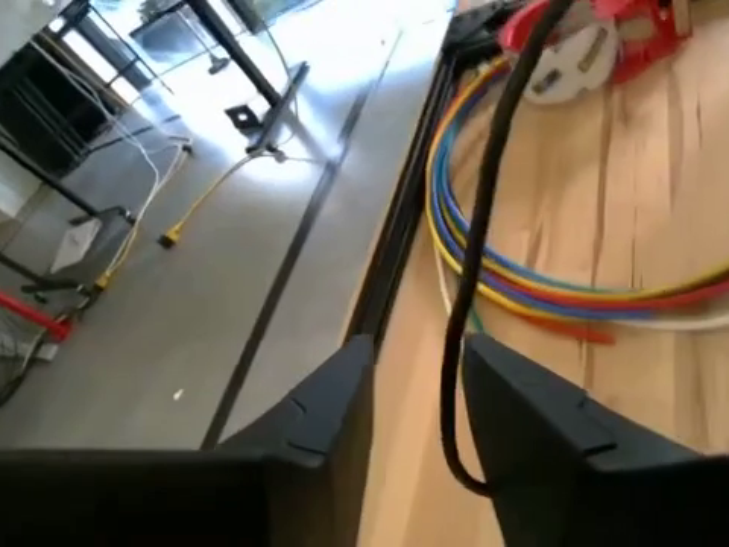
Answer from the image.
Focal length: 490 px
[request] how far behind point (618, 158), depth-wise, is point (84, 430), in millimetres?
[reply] ~1618 millimeters
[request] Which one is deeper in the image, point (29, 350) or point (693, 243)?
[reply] Point (29, 350)
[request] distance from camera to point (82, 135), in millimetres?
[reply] ~4000 millimeters
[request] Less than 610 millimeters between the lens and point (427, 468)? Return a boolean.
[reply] True
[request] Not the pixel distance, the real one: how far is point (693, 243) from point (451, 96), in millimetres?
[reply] ~280 millimeters
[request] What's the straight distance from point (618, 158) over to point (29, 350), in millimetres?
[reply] ~3008 millimeters
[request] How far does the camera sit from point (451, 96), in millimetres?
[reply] ~490 millimeters
